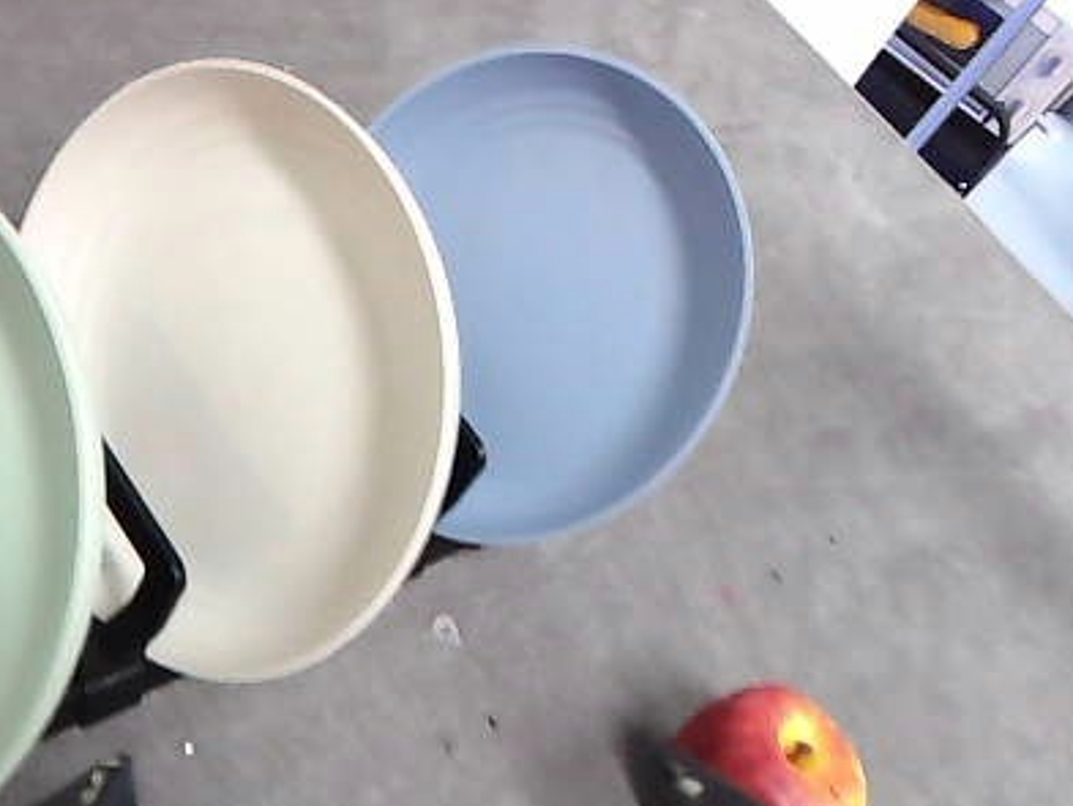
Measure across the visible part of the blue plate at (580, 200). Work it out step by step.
True size: about 18.6 cm
Edge pixels: (540, 50), (616, 508)
Size in the image = sqrt((616 - 540)^2 + (508 - 50)^2) = 464 px
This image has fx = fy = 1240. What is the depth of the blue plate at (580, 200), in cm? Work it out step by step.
Distance from the camera = focal length * true size / size in the image = 1240 * 18.6 / 464 = 49.7 cm
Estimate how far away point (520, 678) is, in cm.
52.8
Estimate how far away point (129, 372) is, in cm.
46.1
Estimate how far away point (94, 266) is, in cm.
45.5
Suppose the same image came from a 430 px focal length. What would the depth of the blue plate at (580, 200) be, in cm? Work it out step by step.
Distance from the camera = focal length * true size / size in the image = 430 * 18.6 / 464 = 17.2 cm
